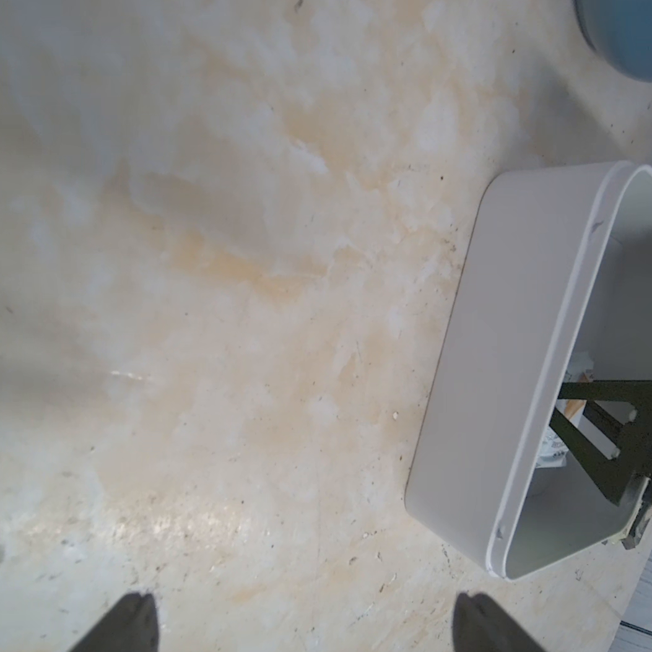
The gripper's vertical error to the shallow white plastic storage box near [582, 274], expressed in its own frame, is 44 millimeters up.
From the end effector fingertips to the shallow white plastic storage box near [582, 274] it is 156 millimeters.
